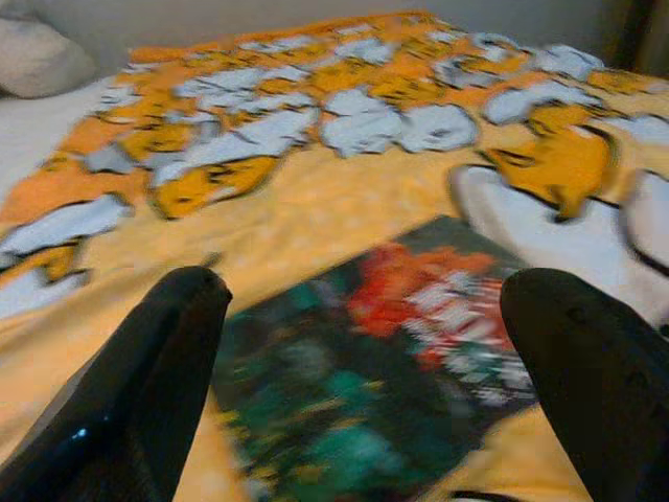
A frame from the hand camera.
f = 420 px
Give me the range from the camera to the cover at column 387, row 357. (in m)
It's 0.214 m away.
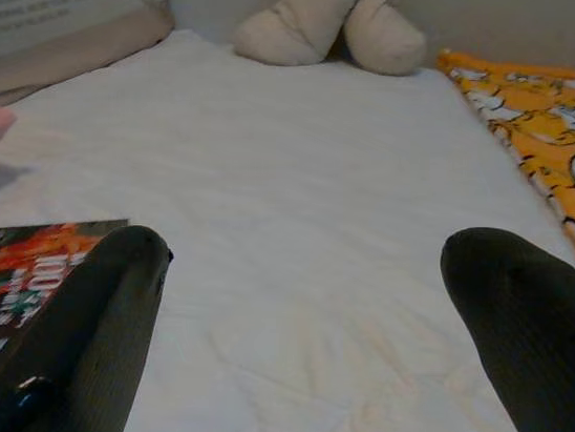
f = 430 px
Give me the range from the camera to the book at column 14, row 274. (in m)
It's 0.332 m away.
